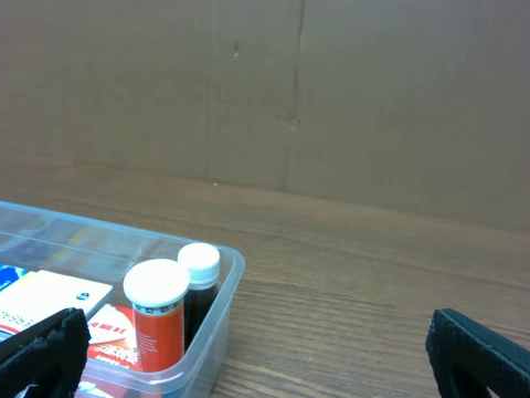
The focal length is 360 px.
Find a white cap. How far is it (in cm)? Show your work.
Position in the image: (198, 255)
Endpoints: (198, 242), (198, 289)
Span in the image = 289 - 242 = 47 px
True span: about 3.3 cm
Distance = focal length * true span / span in the image = 360 * 3.3 / 47 = 25.3 cm
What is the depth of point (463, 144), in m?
0.538
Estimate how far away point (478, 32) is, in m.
0.478
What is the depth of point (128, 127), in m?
0.679
